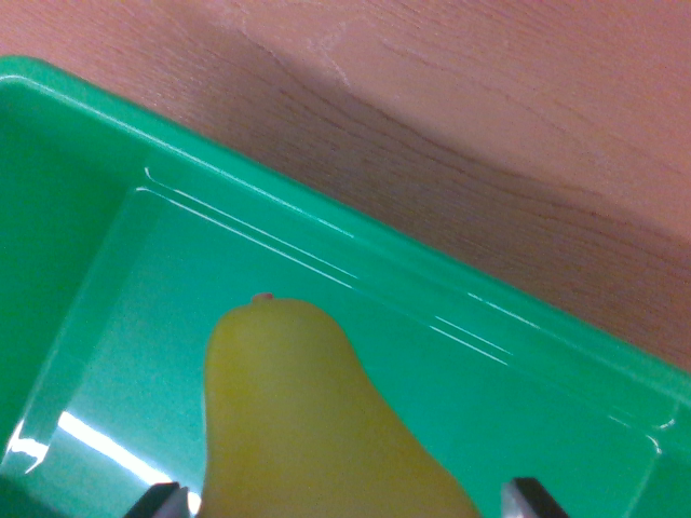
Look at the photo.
Prompt: At which pixel can you see the reddish wooden table, and how far away, in mm?
Response: x=486, y=96, 387 millimetres

Prompt: distance from camera to the green plastic tray @ x=454, y=291?
Response: That's 266 millimetres.

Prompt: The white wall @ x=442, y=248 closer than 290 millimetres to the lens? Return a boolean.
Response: I don't see a white wall.

